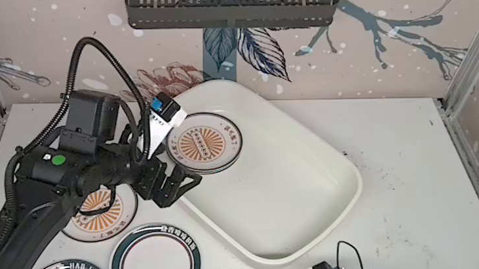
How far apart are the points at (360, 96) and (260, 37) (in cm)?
33.2
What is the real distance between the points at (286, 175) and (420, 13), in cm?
47.6
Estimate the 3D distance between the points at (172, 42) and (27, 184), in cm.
68.8
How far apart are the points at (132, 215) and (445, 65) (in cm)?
85.4
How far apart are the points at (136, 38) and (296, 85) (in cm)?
42.2
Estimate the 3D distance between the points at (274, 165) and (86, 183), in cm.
61.3
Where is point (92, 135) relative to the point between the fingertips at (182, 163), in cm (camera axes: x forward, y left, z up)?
-17.7, 10.7, 4.2
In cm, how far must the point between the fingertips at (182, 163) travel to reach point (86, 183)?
24.0
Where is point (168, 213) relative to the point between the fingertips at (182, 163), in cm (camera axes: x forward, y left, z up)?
23.7, 3.8, -11.5
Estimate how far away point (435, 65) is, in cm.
118.7
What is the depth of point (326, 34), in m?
1.13
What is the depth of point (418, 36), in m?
1.12
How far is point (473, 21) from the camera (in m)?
1.08
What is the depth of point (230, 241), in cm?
89.0
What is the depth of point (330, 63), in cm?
118.6
